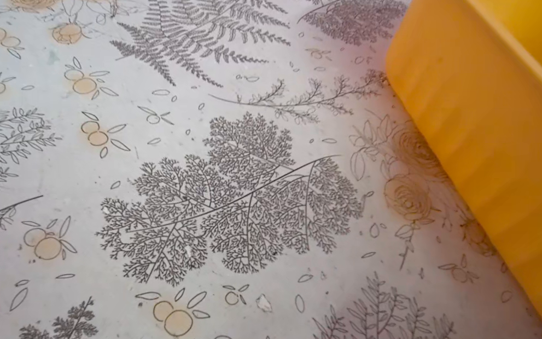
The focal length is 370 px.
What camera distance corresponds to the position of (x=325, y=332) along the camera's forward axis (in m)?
0.151

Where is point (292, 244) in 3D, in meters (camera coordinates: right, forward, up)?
(0.009, 0.173, -0.034)

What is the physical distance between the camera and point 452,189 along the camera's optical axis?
234 mm

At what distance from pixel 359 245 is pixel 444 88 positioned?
0.099 meters

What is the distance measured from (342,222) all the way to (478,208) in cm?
7.4

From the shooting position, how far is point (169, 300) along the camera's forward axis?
13.6 cm

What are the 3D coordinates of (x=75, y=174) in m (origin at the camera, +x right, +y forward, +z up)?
(-0.090, 0.158, -0.002)

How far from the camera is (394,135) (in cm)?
24.9

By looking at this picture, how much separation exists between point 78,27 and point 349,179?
18.1 centimetres

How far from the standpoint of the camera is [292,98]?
0.794ft

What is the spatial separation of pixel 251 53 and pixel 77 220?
0.522 ft

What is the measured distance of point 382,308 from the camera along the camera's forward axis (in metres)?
0.167

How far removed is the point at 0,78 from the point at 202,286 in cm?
14.8

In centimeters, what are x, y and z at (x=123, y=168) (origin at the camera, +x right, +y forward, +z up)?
(-7.1, 16.9, 0.1)

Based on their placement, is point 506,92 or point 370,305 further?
point 506,92

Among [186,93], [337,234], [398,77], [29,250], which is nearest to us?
[29,250]

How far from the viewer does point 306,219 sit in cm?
18.6

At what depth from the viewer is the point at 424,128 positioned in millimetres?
247

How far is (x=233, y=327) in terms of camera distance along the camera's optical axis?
0.454ft

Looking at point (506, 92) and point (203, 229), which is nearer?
point (203, 229)

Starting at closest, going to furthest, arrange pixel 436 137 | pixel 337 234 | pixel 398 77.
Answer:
pixel 337 234
pixel 436 137
pixel 398 77

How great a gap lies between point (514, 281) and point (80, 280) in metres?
0.208
